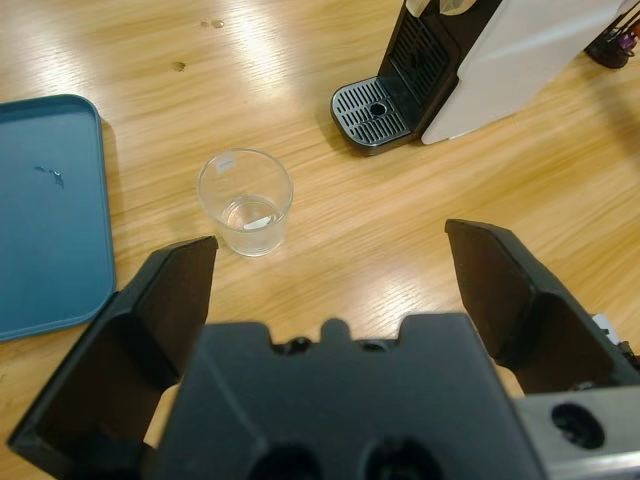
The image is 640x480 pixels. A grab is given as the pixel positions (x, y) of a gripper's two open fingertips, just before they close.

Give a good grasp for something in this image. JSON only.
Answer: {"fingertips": [[189, 203], [299, 188]]}

